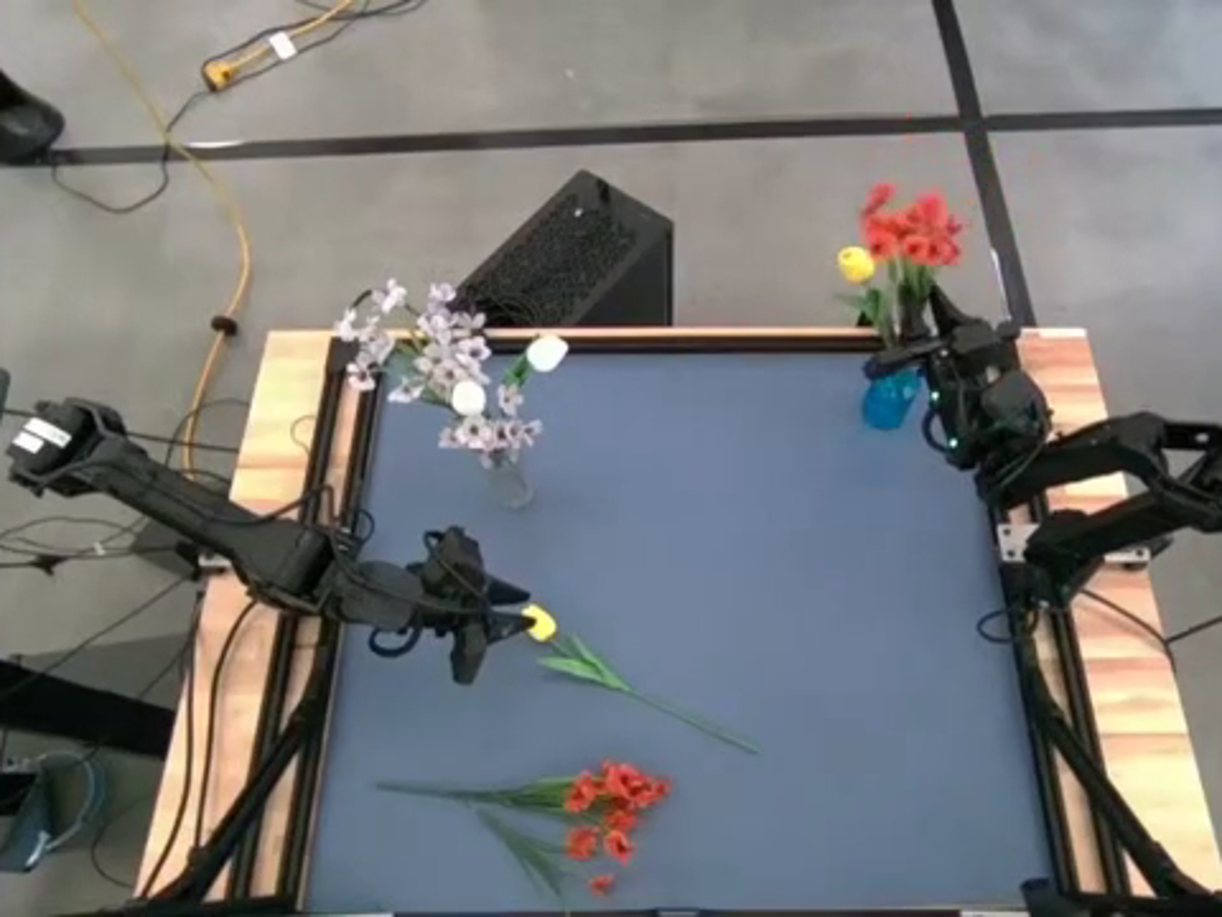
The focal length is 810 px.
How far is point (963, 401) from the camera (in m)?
0.906
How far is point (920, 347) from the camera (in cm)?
93.4
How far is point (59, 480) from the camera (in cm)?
72.7
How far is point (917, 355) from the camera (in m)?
0.926
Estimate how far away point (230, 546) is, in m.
0.759
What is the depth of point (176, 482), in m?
0.747
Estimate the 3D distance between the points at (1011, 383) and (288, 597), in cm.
74.7
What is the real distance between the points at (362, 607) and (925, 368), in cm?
65.5
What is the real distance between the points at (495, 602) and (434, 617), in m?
0.094
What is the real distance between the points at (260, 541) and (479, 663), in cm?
23.8
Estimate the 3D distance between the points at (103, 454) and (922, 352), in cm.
83.1
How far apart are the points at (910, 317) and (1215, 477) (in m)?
0.366
